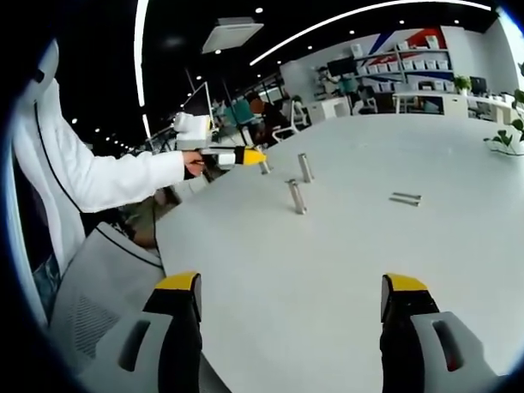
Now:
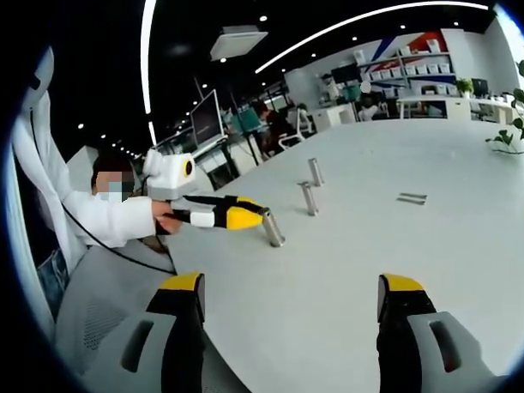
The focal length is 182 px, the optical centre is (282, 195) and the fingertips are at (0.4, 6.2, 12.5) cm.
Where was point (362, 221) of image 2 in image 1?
[352, 221]
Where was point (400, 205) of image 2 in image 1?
[393, 205]
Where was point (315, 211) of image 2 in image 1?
[303, 210]
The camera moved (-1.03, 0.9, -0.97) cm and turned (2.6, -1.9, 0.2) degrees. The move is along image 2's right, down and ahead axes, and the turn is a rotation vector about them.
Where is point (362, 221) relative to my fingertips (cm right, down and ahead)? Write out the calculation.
In image 1: (352, 221)
Lens distortion: small
Without the rotation = (352, 221) rotated by (-2.6, 1.9, -0.2) degrees = (360, 230)
Shift in y = 230 - 221 = 9 px, too small to triangulate
Depth: about 26.4 cm
Right of the camera: about 12.6 cm
Down from the camera: about 4.1 cm
From the fingertips = (right, down, depth) - fingertips = (12.6, 4.1, 26.4) - (0.4, 6.2, 12.5) = (12.2, -2.1, 13.9) cm
If I closed now, would that point be between the fingertips? no
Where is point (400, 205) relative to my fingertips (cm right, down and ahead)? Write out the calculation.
In image 1: (393, 205)
Lens distortion: too large to triangulate
Depth: about 25.7 cm
Right of the camera: about 19.7 cm
Down from the camera: about 1.7 cm
From the fingertips = (right, down, depth) - fingertips = (19.7, 1.7, 25.7) - (0.4, 6.2, 12.5) = (19.3, -4.5, 13.2) cm
If I closed now, would that point be between the fingertips? no
